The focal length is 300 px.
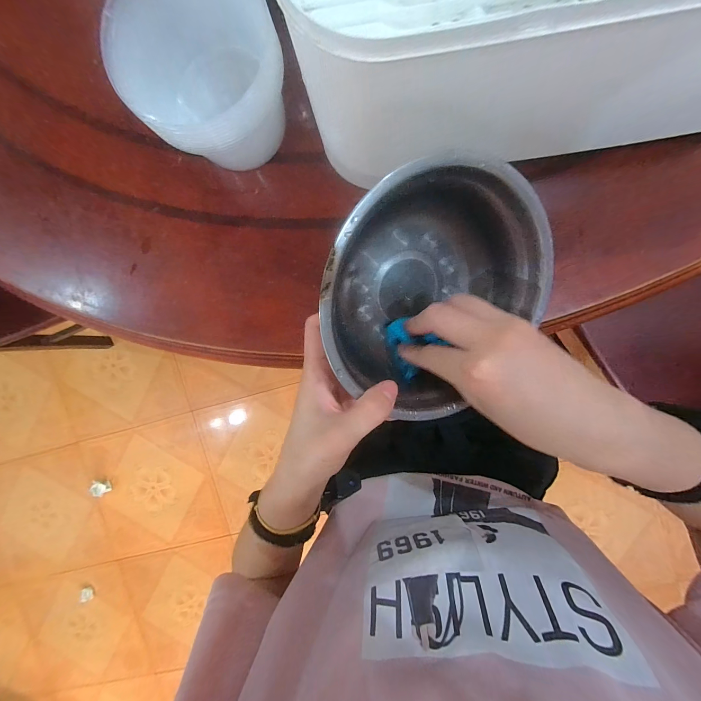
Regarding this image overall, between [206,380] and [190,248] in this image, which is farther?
[206,380]

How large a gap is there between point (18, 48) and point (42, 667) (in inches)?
79.08

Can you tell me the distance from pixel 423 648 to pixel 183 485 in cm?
119.3

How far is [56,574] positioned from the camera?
1.288 m

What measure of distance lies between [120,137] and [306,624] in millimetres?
464

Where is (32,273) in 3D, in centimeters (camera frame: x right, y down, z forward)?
(-33.0, -7.9, 31.1)

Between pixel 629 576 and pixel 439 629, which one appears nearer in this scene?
pixel 439 629

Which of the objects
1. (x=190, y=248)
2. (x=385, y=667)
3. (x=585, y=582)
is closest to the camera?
(x=385, y=667)

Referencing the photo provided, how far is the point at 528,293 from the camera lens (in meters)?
0.220

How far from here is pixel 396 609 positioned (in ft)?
0.713

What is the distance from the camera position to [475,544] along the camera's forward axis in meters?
0.249

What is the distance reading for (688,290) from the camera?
0.626 meters

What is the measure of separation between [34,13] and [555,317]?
1.834 ft

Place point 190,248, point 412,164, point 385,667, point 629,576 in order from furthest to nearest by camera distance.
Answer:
point 629,576, point 190,248, point 385,667, point 412,164

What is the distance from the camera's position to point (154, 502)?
1136 millimetres

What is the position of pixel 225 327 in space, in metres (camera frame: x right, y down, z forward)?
(-0.124, -0.022, 0.298)

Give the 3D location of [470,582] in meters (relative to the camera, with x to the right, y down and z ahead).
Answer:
(0.090, 0.174, 0.226)

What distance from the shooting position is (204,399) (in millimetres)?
1116

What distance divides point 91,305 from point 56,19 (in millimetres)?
265

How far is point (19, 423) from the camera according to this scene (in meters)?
1.198

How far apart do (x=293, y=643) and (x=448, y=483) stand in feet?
0.751

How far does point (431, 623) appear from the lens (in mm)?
211

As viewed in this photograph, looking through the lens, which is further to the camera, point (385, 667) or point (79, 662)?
point (79, 662)
